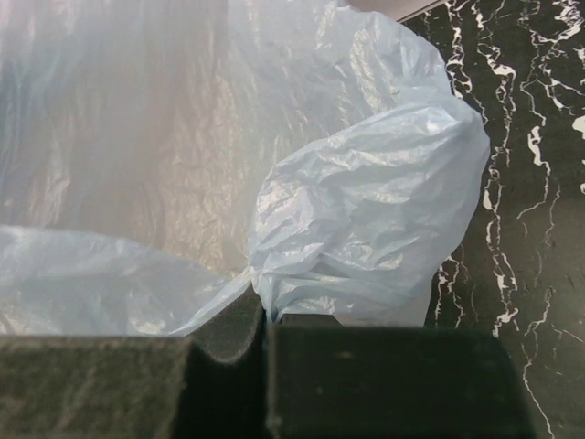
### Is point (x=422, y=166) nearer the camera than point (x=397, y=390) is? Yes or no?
no

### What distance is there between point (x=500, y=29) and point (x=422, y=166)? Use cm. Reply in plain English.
My estimate is 55.6 cm.

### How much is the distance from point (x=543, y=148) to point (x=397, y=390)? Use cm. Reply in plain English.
About 51.9 cm.

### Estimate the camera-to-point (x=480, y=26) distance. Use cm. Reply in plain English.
57.1 cm.

